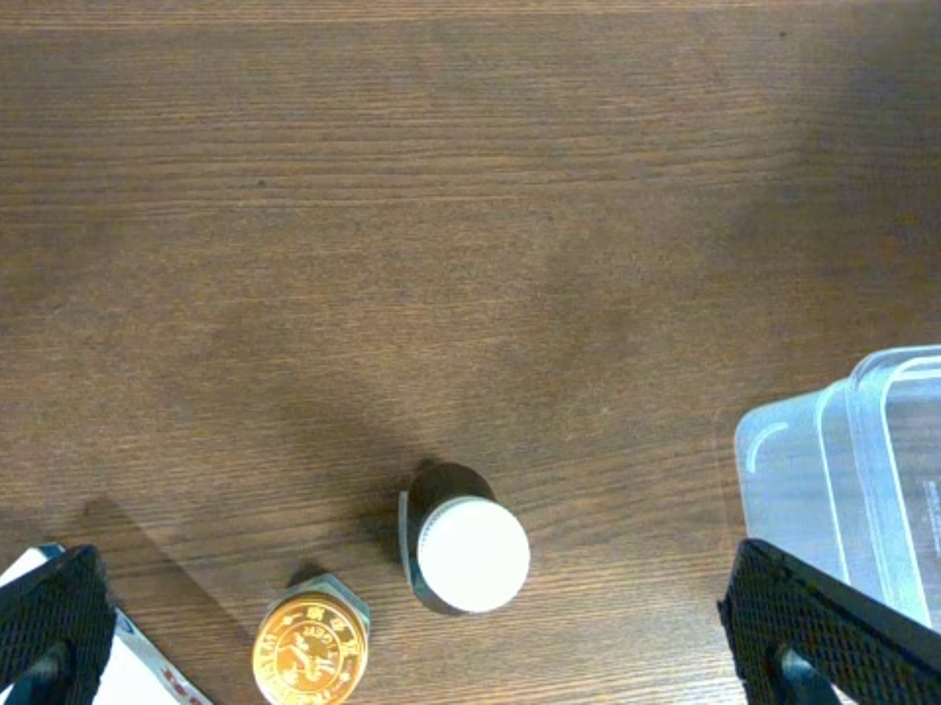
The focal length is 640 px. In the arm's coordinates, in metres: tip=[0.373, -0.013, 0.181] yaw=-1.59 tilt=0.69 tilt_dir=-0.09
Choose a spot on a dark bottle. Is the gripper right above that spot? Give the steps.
Dark bottle: pixel (466, 552)
Where the gripper would land: (393, 529)
Error right in the picture ≈ 0.018 m
Error up in the picture ≈ -0.002 m
Picture right, in the arm's axes = (cos(yaw), sin(yaw)) = (cos(-1.59), sin(-1.59)) = (-0.019, -1.000)
Picture up, in the arm's axes = (-sin(yaw), cos(yaw)) = (1.000, -0.019)
Move = error right · picture right + error up · picture up = 0.018 · (-0.019, -1.000) + (-0.002) · (1.000, -0.019) = (-0.002, -0.018) m
Goal = tip + move = (0.373, -0.013) + (-0.002, -0.018) = (0.371, -0.031) m
Length of the move = √((-0.002)² + (-0.018)²) = 0.018 m
Lined up (within 0.02 m)? 0.018 < 0.02, so yes
